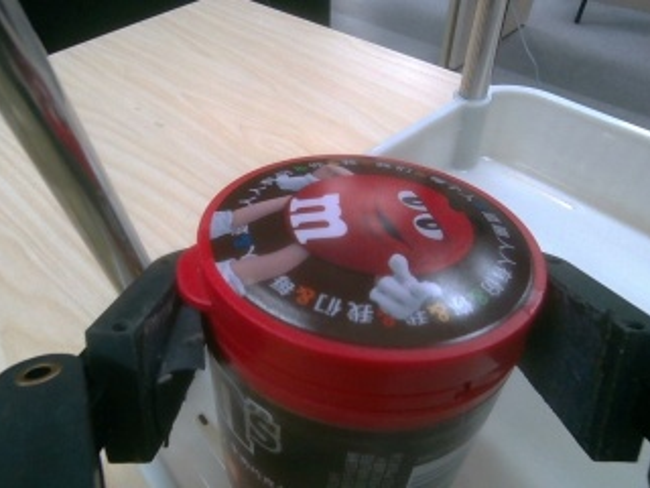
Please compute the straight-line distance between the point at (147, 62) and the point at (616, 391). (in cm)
42.7cm.

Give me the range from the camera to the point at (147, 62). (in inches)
15.5in.

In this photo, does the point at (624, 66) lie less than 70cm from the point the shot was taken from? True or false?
False.

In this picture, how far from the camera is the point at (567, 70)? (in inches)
61.3in.

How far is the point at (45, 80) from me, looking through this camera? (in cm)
7.7cm.

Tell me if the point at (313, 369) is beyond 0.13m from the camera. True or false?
False.

